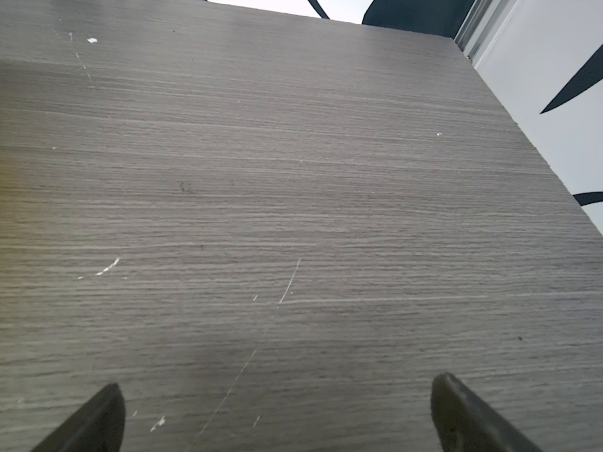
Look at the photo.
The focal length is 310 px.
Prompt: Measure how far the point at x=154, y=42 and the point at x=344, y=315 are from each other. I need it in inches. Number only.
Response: 10.7

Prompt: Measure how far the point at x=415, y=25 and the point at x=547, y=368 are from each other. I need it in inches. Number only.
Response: 15.5

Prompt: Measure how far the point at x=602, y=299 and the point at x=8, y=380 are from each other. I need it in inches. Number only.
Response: 12.3

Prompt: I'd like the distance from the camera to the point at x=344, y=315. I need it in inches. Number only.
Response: 6.4

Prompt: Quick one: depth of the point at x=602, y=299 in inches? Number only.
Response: 8.0

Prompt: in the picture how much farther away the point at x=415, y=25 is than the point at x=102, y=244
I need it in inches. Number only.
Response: 9.6

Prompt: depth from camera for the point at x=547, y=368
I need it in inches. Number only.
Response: 6.7

